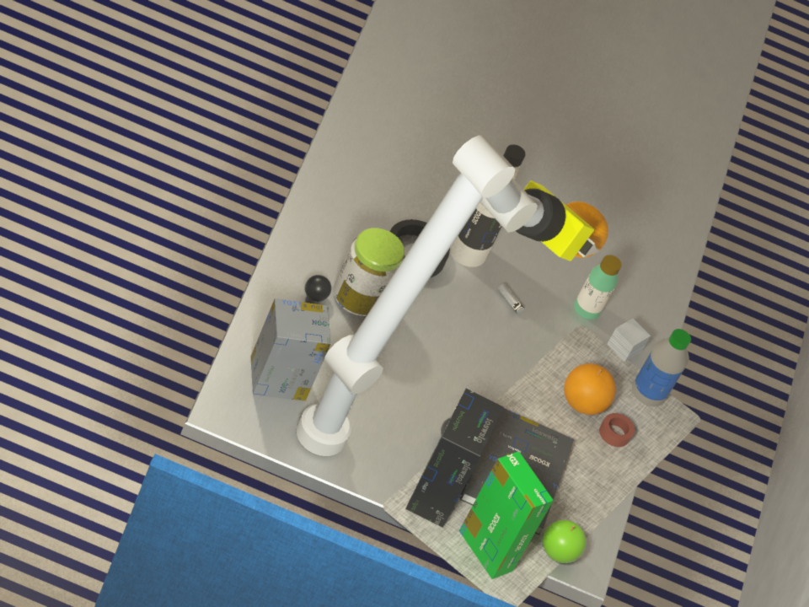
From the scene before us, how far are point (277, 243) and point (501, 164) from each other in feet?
2.187

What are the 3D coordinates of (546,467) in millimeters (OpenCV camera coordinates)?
(205, 237, 4097)

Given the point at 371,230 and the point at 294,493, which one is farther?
the point at 294,493

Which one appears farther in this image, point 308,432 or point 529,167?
point 529,167

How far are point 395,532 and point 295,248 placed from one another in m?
0.712

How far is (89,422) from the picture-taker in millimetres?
4719

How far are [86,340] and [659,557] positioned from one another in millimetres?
1055

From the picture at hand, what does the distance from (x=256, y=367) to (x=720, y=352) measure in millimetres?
1457

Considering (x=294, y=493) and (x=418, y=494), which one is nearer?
(x=418, y=494)

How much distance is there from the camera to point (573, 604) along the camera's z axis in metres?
4.781

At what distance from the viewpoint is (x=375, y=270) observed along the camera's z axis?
13.519 feet

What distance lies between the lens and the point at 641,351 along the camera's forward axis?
4.322 m

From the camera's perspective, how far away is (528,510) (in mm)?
3840

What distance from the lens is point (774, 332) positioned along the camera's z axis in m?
5.337

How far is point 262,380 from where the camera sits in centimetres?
401.9

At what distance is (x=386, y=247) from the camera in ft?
13.576

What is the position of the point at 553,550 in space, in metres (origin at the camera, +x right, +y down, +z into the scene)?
(0.209, 0.347, 3.981)
